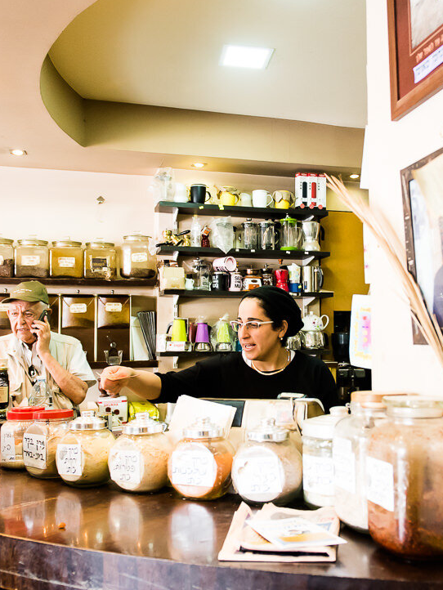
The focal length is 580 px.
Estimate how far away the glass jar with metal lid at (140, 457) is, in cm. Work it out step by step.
Endpoints: (140, 412), (140, 492)
Real size ≈ 19.9 cm
Size in pixels = 492 - 412 = 80 px
Depth = focal length · real size / size in pixels = 580 · 19.9 / 80 = 144.3 cm
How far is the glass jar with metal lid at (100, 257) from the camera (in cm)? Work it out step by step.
Endpoints: (100, 240), (100, 278)
Real size ≈ 28.6 cm
Size in pixels = 278 - 240 = 38 px
Depth = focal length · real size / size in pixels = 580 · 28.6 / 38 = 436.5 cm
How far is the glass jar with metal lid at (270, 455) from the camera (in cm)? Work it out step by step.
Endpoints: (266, 418), (266, 502)
Real size ≈ 18.8 cm
Size in pixels = 502 - 418 = 84 px
Depth = focal length · real size / size in pixels = 580 · 18.8 / 84 = 129.8 cm
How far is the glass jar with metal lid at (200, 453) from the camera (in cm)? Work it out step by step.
Endpoints: (204, 417), (204, 499)
Real size ≈ 19.3 cm
Size in pixels = 499 - 417 = 82 px
Depth = focal length · real size / size in pixels = 580 · 19.3 / 82 = 136.5 cm
